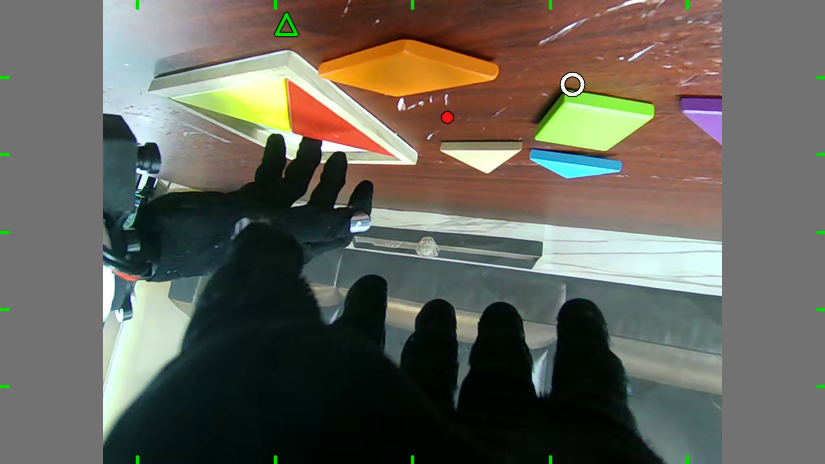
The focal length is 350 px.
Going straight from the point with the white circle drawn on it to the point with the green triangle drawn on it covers 14.8 centimeters.
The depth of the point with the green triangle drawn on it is 17.2 centimeters.
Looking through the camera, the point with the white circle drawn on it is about 18.3 centimeters away.
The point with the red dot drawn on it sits 24.5 centimeters from the camera.
